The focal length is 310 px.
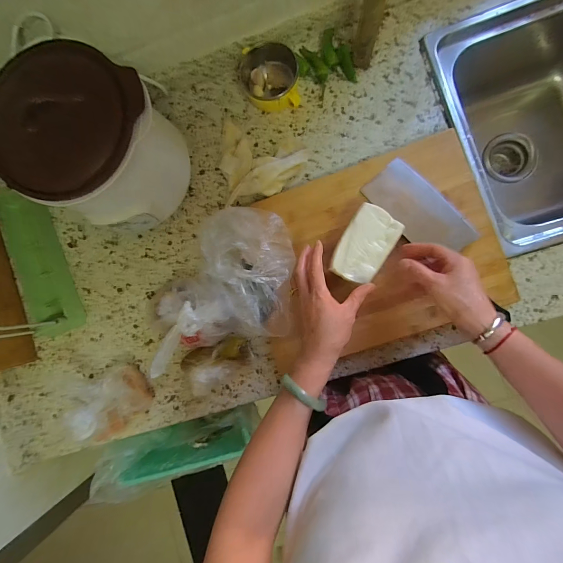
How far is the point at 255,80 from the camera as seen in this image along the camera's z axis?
536 mm

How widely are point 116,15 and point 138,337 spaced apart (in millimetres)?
493

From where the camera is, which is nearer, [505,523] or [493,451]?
[505,523]

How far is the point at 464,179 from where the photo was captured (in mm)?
496

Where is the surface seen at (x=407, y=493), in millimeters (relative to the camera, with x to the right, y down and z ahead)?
(91, 153, 225)

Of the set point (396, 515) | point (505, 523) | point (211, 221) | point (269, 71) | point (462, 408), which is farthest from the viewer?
point (269, 71)

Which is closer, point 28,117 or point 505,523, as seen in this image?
point 505,523

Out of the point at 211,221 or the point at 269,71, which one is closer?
the point at 211,221

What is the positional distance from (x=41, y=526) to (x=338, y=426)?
0.608 m

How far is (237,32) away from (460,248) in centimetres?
50.2

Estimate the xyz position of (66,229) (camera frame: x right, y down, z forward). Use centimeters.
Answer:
(-40.8, -9.9, 59.1)

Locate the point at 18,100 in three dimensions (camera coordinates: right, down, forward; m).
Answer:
(-0.304, -0.209, 0.359)

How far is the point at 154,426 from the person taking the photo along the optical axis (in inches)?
22.30

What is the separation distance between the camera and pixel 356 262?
459mm

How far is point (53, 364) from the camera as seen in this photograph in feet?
1.919

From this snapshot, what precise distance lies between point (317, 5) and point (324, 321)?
0.508m

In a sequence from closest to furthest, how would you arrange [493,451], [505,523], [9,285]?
1. [505,523]
2. [493,451]
3. [9,285]

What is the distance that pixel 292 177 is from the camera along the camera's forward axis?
545 mm

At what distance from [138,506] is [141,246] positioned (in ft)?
7.348

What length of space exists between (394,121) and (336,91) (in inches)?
4.47

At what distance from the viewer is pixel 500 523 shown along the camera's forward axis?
0.598 ft

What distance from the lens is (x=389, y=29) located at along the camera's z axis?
0.535 meters

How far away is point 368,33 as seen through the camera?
461 millimetres
